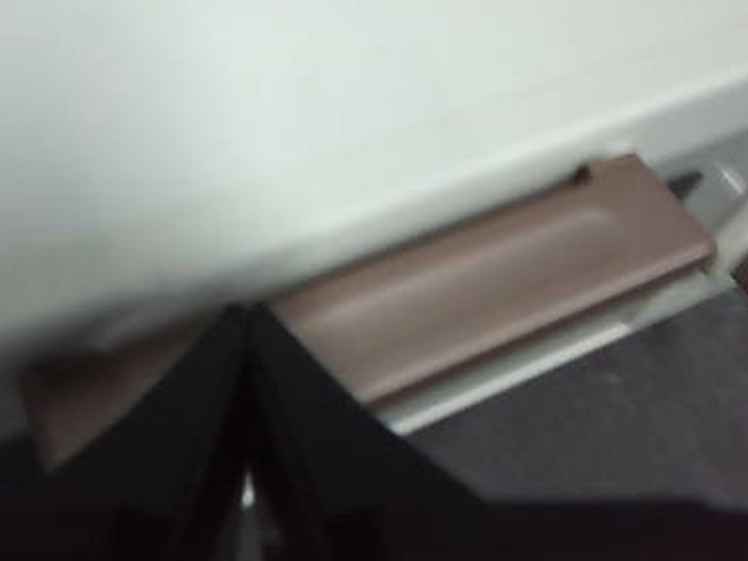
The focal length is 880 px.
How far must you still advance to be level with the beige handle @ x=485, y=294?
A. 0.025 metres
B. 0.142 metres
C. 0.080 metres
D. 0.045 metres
D. 0.045 metres
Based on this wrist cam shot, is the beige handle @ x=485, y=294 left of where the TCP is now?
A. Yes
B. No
B. No
